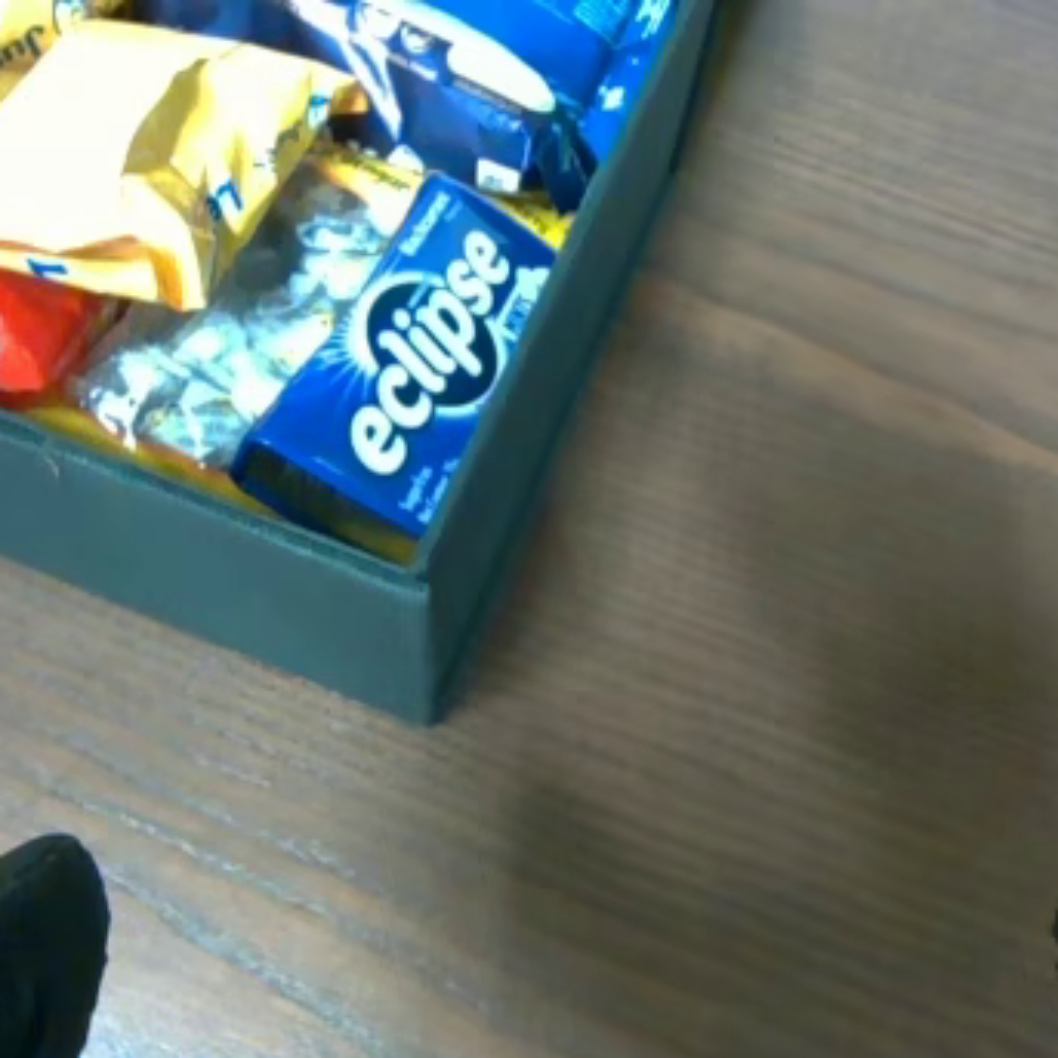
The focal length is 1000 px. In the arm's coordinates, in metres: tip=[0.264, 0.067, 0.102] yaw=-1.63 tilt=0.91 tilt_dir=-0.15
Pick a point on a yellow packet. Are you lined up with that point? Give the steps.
Yellow packet: at (106, 186)
Spot straight below the gripper: (502, 990)
Error right in the picture ≈ -0.076 m
Error up in the picture ≈ 0.121 m
Picture right, in the arm's axes = (cos(yaw), sin(yaw)) = (cos(-1.63), sin(-1.63)) = (-0.059, -0.998)
Picture up, in the arm's axes = (-sin(yaw), cos(yaw)) = (0.998, -0.059)
Move = error right × picture right + error up × picture up = -0.076 × (-0.059, -0.998) + 0.121 × (0.998, -0.059) = (0.125, 0.069) m
New position = tip + move = (0.264, 0.067) + (0.125, 0.069) = (0.389, 0.136) m
Distance to move = √(0.125² + 0.069²) = 0.143 m
Lined up (within 0.02 m)? 0.143 ≥ 0.02, so no
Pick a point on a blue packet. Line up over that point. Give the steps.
Blue packet: at (362, 436)
Spot straight below the gripper: (502, 990)
Error right in the picture ≈ -0.030 m
Error up in the picture ≈ 0.083 m
Picture right, in the arm's axes = (cos(yaw), sin(yaw)) = (cos(-1.63), sin(-1.63)) = (-0.059, -0.998)
Picture up, in the arm's axes = (-sin(yaw), cos(yaw)) = (0.998, -0.059)
Move = error right × picture right + error up × picture up = -0.030 × (-0.059, -0.998) + 0.083 × (0.998, -0.059) = (0.085, 0.025) m
New position = tip + move = (0.264, 0.067) + (0.085, 0.025) = (0.349, 0.092) m
Distance to move = √(0.085² + 0.025²) = 0.089 m
Lined up already (within 0.02 m)? 0.089 ≥ 0.02, so no
